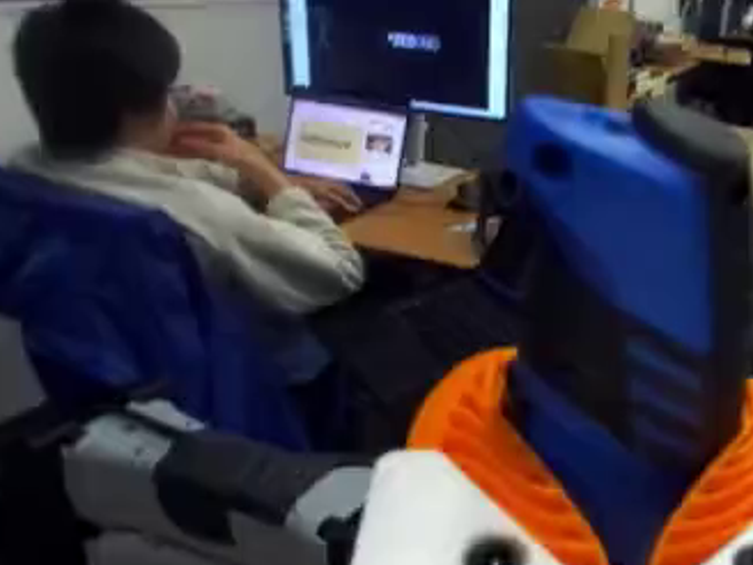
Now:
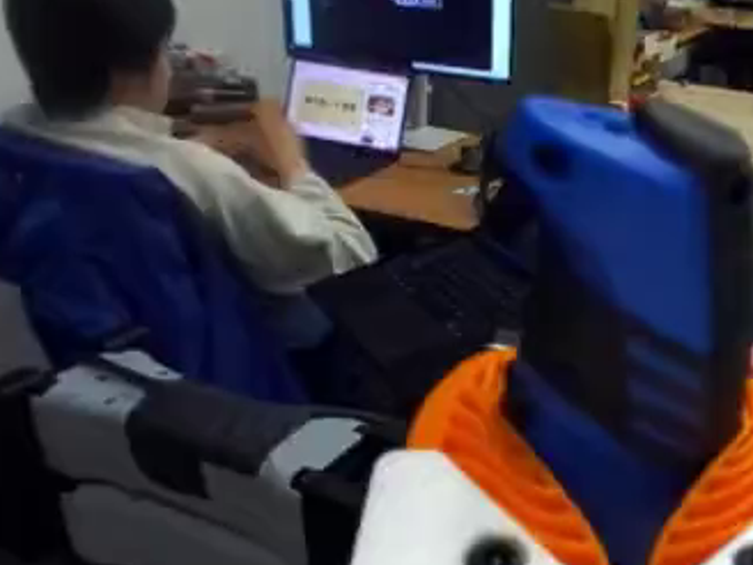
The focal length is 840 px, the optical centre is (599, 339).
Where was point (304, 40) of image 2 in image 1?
[302, 80]
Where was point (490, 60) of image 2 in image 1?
[486, 99]
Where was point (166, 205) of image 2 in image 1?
[171, 244]
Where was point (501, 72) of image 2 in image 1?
[497, 111]
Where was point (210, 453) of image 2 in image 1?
[236, 502]
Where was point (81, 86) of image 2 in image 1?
[88, 128]
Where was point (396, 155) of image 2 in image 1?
[393, 191]
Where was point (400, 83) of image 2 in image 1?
[398, 122]
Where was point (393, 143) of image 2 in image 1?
[391, 180]
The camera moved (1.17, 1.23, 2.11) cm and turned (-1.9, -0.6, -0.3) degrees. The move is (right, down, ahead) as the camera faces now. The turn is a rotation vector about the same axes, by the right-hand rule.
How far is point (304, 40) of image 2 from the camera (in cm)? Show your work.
In image 1: (302, 80)
Lens distortion: small
Without the rotation = (302, 80) rotated by (1.9, 0.6, 0.3) degrees = (310, 49)
Parallax in y = 49 - 40 = 9 px, too small to triangulate
Depth ≈ 195.9 cm
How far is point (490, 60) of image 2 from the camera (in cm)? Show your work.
In image 1: (486, 99)
Lens distortion: small
Without the rotation = (486, 99) rotated by (1.9, 0.6, 0.3) degrees = (495, 68)
Parallax in y = 68 - 60 = 8 px, too small to triangulate
Depth ≈ 189.2 cm
